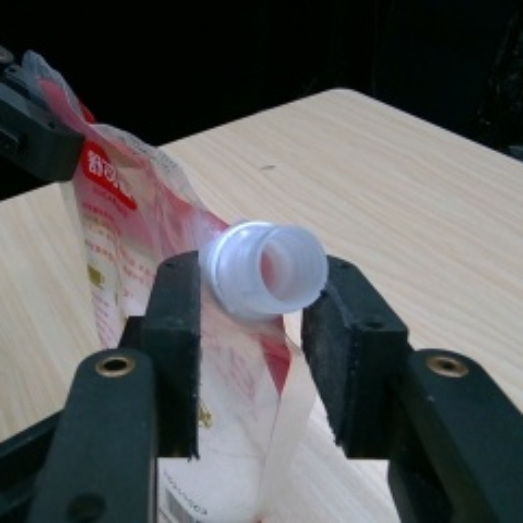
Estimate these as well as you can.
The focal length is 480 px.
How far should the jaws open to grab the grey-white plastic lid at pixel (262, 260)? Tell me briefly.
The grey-white plastic lid at pixel (262, 260) measures 17mm across.
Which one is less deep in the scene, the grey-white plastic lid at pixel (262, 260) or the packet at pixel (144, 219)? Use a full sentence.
The nearer to the camera, of the grey-white plastic lid at pixel (262, 260) and the packet at pixel (144, 219), is the grey-white plastic lid.
